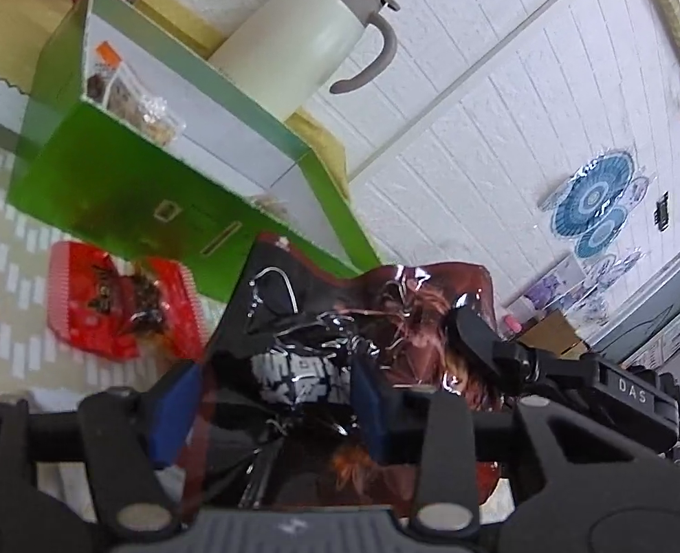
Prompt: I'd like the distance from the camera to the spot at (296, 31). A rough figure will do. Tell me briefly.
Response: Close to 56 cm.

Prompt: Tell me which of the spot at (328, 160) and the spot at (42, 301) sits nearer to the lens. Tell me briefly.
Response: The spot at (42, 301) is in front.

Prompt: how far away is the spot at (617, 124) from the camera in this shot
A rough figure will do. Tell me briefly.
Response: 112 cm, roughly.

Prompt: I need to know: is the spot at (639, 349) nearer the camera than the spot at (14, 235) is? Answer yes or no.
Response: no

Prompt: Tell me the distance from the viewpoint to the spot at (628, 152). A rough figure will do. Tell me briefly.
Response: The camera is 123 cm from the spot at (628, 152).

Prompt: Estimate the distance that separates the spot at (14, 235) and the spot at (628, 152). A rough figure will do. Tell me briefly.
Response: About 144 cm apart.

